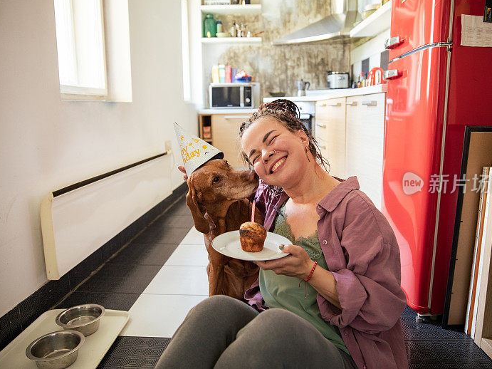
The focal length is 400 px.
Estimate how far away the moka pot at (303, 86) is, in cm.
573.8
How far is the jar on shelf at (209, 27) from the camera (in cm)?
591.8
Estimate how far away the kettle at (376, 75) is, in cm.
319.9
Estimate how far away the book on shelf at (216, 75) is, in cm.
600.0
